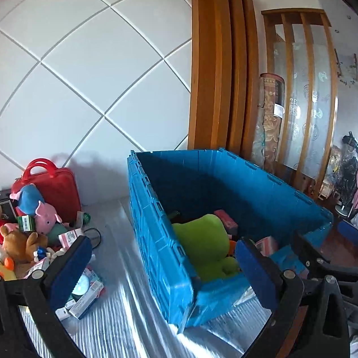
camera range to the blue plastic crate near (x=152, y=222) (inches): 11.0
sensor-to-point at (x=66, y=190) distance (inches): 22.2
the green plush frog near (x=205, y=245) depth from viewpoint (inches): 11.7
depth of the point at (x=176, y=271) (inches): 7.4
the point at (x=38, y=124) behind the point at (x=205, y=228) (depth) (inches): 8.2
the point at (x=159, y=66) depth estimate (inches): 28.5
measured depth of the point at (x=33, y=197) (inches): 16.3
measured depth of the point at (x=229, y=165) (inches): 26.6
